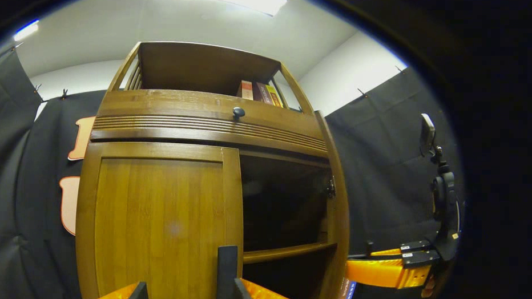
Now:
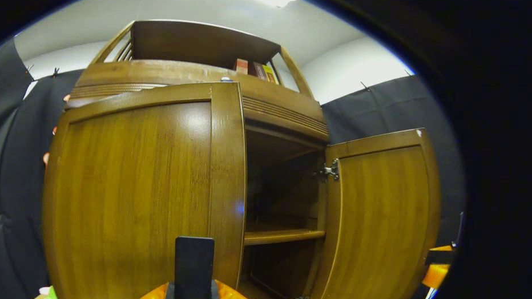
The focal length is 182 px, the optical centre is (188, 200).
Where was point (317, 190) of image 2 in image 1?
[325, 206]
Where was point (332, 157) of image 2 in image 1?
[336, 173]
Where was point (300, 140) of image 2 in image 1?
[306, 160]
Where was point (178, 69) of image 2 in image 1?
[193, 99]
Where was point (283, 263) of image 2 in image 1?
[298, 277]
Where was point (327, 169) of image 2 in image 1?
[333, 185]
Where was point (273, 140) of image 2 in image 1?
[282, 163]
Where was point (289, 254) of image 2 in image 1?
[303, 267]
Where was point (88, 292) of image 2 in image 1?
out of view
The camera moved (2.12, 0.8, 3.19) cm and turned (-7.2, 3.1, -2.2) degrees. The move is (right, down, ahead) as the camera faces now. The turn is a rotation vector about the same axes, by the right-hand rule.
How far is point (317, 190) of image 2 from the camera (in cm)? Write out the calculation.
Same point in image 1: (325, 206)
Lens distortion: too large to triangulate
Depth by eye ≈ 35.2 cm
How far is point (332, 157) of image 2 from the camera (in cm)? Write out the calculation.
Same point in image 1: (336, 173)
Lens distortion: too large to triangulate
Depth by eye ≈ 29.4 cm
